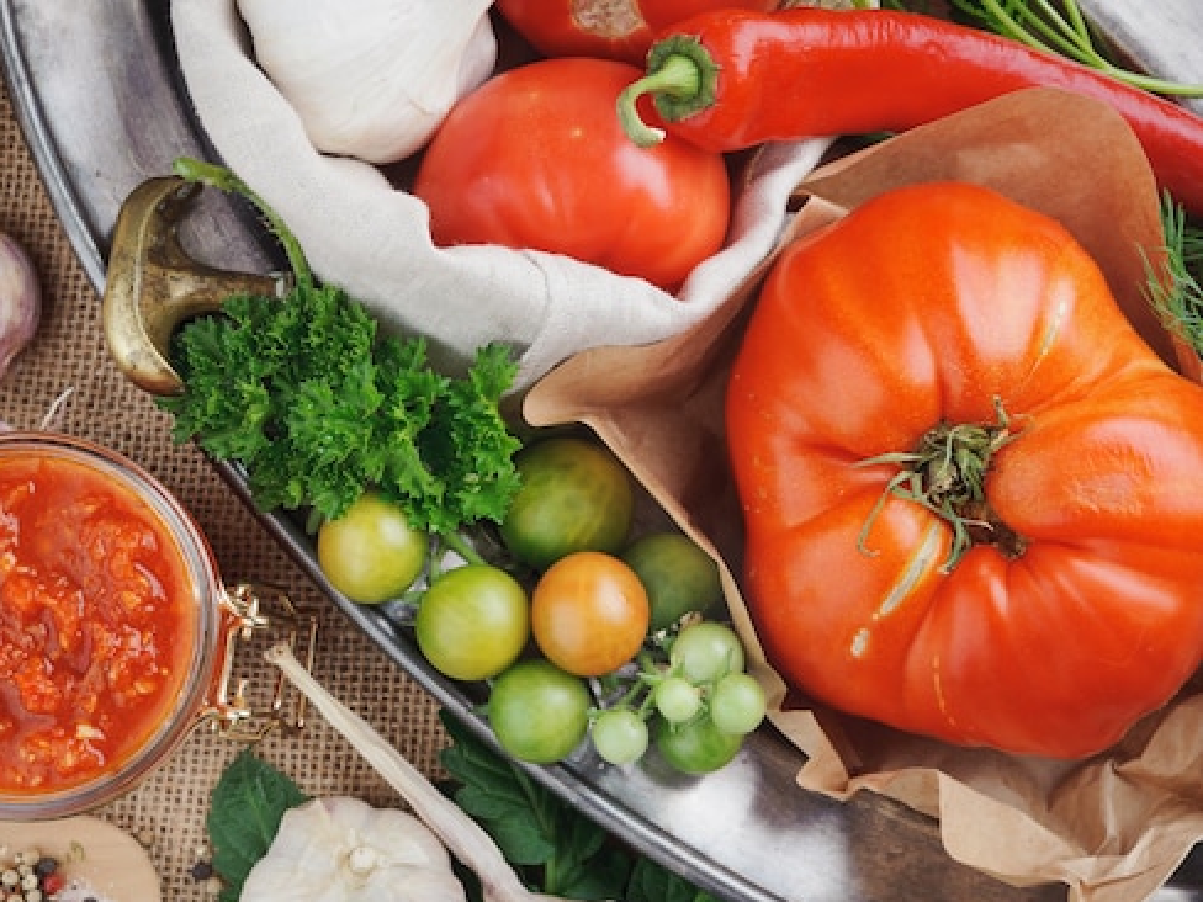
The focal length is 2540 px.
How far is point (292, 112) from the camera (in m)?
0.544
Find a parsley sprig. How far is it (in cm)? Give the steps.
Location: (338, 402)
Edges: (191, 324), (511, 496)
Span in the image = √((511 − 191)² + (496 − 324)²) = 363 px
Actual span ≈ 7.8 cm
Distance from the camera = focal length × actual span / span in the image = 2540 × 7.8 / 363 = 54.6 cm
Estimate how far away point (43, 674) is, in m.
0.562
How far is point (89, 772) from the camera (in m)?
0.572
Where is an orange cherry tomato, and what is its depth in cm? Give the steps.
Location: (590, 612)
Edges: (587, 674), (592, 553)
Span in the image = √((592 − 587)² + (674 − 553)²) = 121 px
Actual span ≈ 2.6 cm
Distance from the camera = focal length × actual span / span in the image = 2540 × 2.6 / 121 = 54.6 cm
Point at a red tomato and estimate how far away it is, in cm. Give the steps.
Location: (570, 176)
Edges: (435, 136), (725, 223)
Span in the image = √((725 − 435)² + (223 − 136)²) = 303 px
Actual span ≈ 6.6 cm
Distance from the camera = focal length × actual span / span in the image = 2540 × 6.6 / 303 = 55.3 cm
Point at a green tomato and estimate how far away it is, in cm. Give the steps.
Location: (568, 501)
Edges: (509, 548), (622, 464)
Span in the image = √((622 − 509)² + (548 − 464)²) = 141 px
Actual span ≈ 3.1 cm
Distance from the camera = focal length × actual span / span in the image = 2540 × 3.1 / 141 = 55.8 cm
